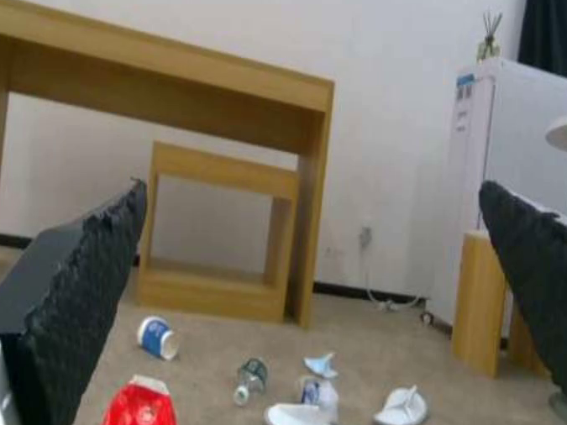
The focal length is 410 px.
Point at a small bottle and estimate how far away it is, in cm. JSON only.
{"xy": [252, 376], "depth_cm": 110.9}
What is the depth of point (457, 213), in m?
2.066
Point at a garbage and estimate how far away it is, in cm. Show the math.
Position in the image: (139, 422)
Edges: (106, 412), (175, 415)
Size in pixels = √((175 - 106)² + (415 - 412)²) = 69 px
Real size ≈ 13.6 cm
Depth = focal length · real size / size in pixels = 410 · 13.6 / 69 = 80.8 cm
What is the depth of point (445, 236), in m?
2.134
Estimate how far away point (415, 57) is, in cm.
253.2
